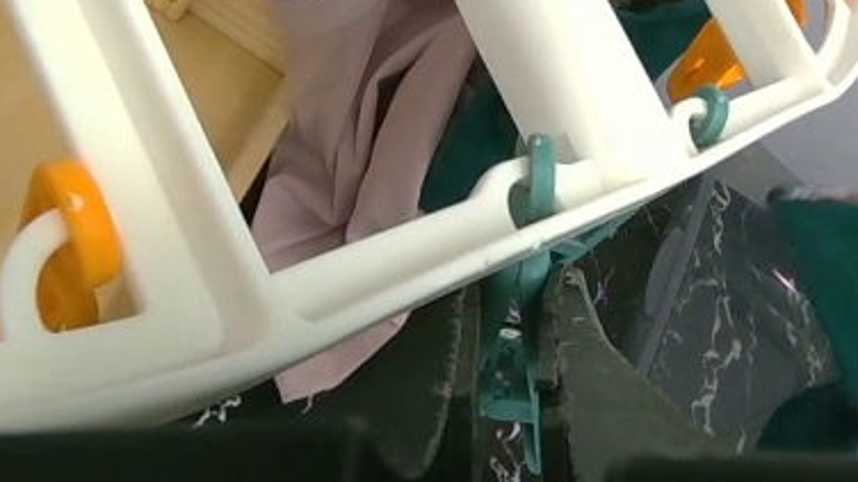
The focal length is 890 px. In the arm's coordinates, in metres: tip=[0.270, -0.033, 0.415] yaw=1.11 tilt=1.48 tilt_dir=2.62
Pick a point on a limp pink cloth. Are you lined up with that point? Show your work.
Limp pink cloth: at (379, 49)
Where the gripper would land if it went straight down: (517, 292)
Gap right in the picture: about 0.063 m, ignoring height (the point only appears left of the landing spot because of the viewpoint)
Gap up in the picture: about 0.260 m
Picture right, in the arm's axes = (cos(yaw), sin(yaw)) = (cos(1.11), sin(1.11)) = (0.445, 0.896)
Picture up, in the arm's axes = (-sin(yaw), cos(yaw)) = (-0.896, 0.445)
Move = gap right * picture right + gap up * picture up = 0.063 * (0.445, 0.896) + 0.260 * (-0.896, 0.445) = (-0.205, 0.172) m
Goal = tip + move = (0.270, -0.033) + (-0.205, 0.172) = (0.065, 0.139) m
Distance to move = sqrt((-0.205)^2 + 0.172^2) = 0.268 m
Lined up (within 0.02 m)? 0.268 >= 0.02, so no
